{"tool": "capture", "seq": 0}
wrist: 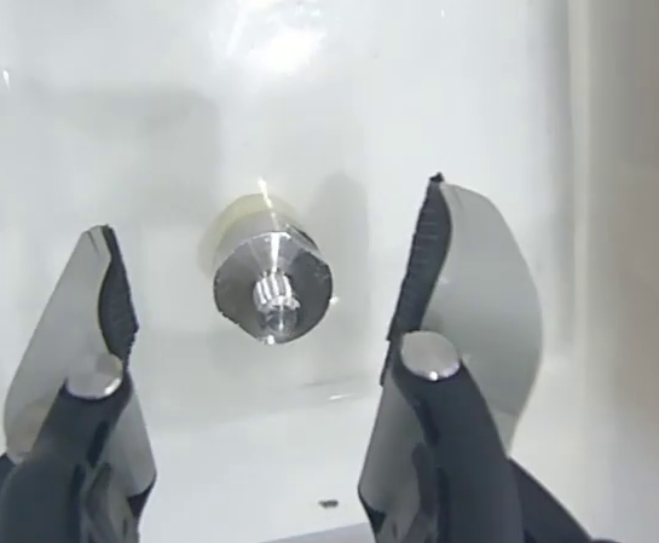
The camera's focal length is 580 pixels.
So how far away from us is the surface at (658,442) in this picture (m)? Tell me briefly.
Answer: Roughly 0.164 m.
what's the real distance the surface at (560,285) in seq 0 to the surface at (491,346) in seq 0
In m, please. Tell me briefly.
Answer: 0.091 m
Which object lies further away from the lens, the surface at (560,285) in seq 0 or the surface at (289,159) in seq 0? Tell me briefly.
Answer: The surface at (560,285) in seq 0, by depth.
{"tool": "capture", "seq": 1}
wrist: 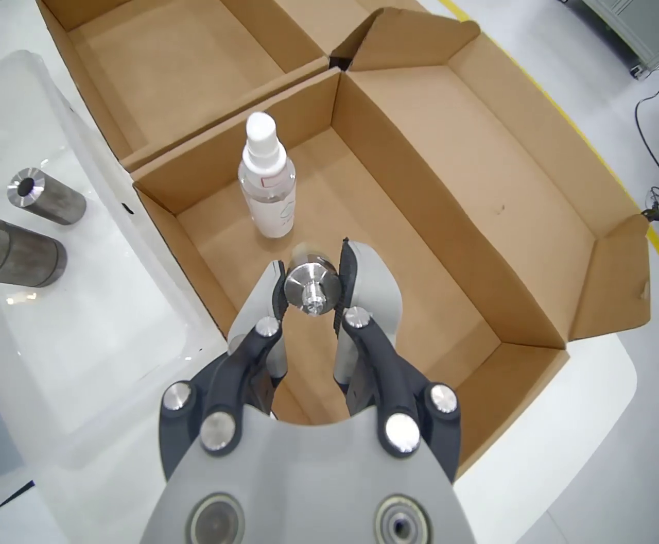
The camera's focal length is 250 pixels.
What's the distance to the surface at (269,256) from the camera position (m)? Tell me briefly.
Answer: About 0.251 m from the camera.
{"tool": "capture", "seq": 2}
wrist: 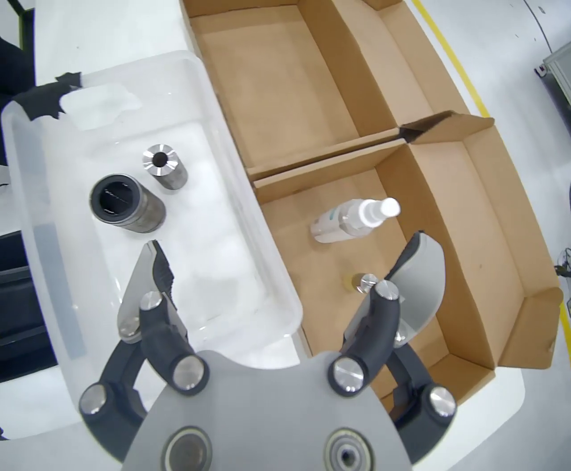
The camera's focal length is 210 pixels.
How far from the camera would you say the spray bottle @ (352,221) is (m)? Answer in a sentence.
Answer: That's 0.200 m.
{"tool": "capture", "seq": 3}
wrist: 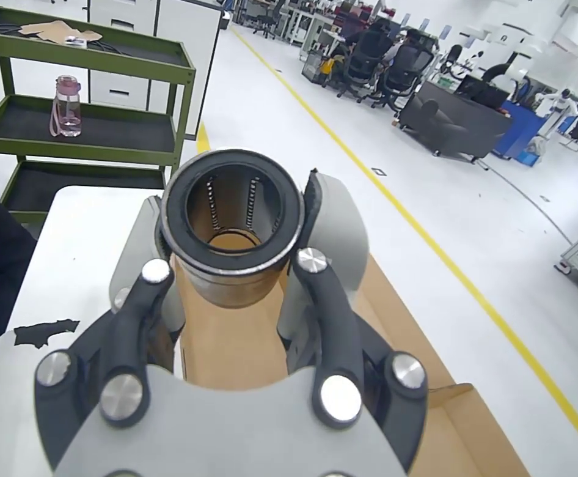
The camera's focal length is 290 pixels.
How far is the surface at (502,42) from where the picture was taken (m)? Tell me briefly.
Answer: Somewhere near 2.714 m.
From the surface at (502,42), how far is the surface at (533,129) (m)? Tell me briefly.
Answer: roughly 1.233 m
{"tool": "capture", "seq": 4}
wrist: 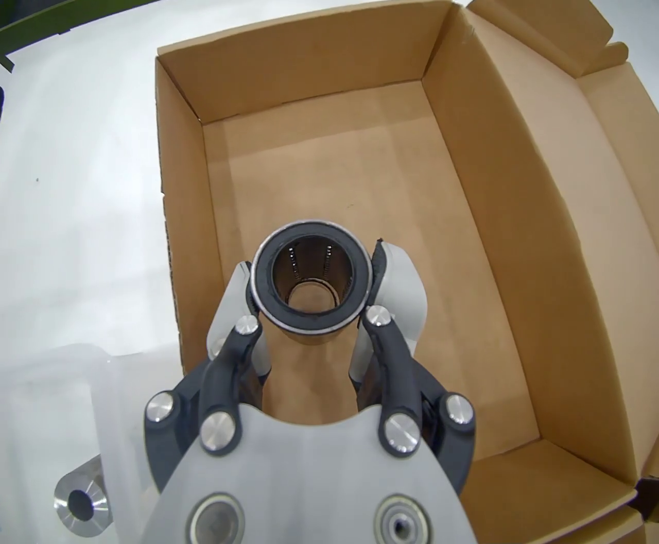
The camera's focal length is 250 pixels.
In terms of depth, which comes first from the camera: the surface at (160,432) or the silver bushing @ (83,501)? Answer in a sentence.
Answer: The surface at (160,432) is the nearer one.
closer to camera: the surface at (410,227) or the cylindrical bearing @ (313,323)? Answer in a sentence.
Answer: The closer one is the cylindrical bearing @ (313,323).
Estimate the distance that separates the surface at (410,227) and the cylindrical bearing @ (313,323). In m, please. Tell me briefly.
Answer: About 0.126 m, straight-line.
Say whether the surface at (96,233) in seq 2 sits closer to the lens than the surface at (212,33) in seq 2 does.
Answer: Yep.
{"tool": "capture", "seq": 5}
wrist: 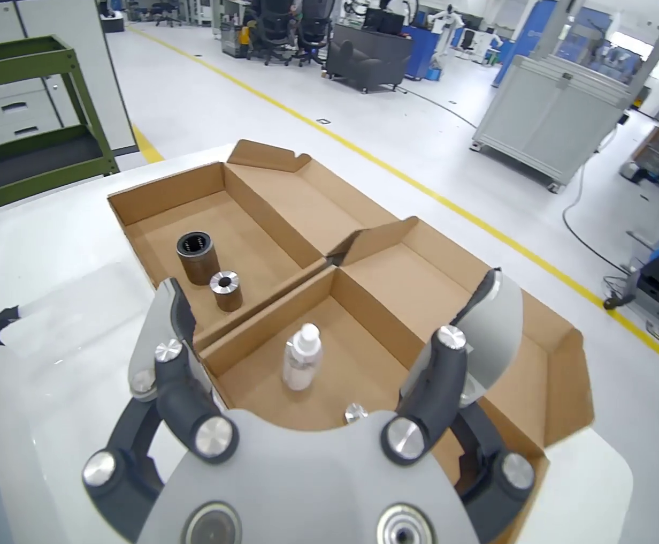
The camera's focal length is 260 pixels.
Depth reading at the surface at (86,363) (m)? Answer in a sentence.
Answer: It's about 0.306 m away.
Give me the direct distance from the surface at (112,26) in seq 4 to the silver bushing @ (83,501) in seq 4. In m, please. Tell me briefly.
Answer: Looks like 0.430 m.
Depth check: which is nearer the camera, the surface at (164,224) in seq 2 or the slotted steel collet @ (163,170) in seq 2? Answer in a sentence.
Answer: The slotted steel collet @ (163,170) in seq 2 is nearer the lens.
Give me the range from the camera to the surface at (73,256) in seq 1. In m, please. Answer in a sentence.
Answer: That's 0.236 m.
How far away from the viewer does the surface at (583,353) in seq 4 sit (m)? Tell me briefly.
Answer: Looks like 0.123 m.
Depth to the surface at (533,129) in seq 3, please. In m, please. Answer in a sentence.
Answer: The camera is 3.464 m from the surface at (533,129) in seq 3.
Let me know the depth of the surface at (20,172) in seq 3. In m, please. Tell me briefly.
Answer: Somewhere near 1.022 m.
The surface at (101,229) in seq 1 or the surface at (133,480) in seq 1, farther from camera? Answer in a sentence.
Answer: The surface at (101,229) in seq 1 sits farther back.
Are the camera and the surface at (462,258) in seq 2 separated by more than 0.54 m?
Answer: Nope.
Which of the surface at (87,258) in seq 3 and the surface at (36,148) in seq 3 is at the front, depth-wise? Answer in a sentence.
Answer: That would be the surface at (87,258) in seq 3.
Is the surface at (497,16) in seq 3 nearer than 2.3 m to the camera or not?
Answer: Nope.
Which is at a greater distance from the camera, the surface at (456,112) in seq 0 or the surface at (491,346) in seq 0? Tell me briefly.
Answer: Probably the surface at (456,112) in seq 0.
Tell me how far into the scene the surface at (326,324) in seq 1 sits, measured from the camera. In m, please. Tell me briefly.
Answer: Roughly 0.242 m.
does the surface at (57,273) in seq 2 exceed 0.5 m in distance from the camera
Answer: Nope.
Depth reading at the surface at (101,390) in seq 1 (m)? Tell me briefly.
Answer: 0.214 m, roughly.
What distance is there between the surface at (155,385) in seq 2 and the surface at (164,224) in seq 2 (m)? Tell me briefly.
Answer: About 0.194 m.
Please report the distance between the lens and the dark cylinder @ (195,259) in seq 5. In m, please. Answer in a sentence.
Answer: Its depth is about 0.349 m.
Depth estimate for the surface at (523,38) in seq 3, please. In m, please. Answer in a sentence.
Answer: The camera is 2.573 m from the surface at (523,38) in seq 3.
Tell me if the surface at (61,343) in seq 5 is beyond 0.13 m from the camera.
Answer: Yep.
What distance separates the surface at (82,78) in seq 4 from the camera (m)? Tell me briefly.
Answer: Somewhere near 0.234 m.
